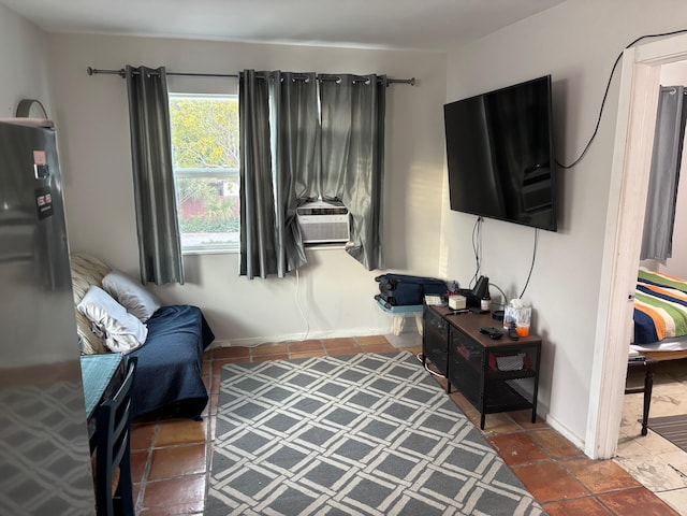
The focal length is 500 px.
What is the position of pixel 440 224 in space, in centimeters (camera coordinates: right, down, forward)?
(84, -29, 427)

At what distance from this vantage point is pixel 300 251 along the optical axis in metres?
3.95

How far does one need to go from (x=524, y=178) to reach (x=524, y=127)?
281mm

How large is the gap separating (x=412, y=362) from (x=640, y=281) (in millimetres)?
1942

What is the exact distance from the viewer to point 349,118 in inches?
150

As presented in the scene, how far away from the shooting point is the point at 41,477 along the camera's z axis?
965 mm

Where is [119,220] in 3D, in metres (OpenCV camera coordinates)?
(-1.66, -0.28, 3.69)

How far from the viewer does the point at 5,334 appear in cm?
84

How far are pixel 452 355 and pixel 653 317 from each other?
132 centimetres

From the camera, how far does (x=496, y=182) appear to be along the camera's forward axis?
10.1 ft

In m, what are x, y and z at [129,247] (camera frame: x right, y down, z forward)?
(-1.61, -0.08, 3.73)

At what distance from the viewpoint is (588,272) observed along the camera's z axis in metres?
2.54

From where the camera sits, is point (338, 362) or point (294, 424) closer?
point (294, 424)

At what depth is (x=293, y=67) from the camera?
375 centimetres

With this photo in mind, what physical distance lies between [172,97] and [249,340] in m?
1.97

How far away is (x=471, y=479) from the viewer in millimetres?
2393

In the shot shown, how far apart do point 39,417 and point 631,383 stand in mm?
3576

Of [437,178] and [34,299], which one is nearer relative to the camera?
[34,299]

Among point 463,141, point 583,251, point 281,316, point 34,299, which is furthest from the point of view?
point 281,316

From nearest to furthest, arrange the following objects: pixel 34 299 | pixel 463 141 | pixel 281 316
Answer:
1. pixel 34 299
2. pixel 463 141
3. pixel 281 316

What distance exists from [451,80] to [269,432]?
2.96 m

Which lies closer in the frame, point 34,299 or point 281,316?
point 34,299

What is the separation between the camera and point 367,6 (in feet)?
9.05
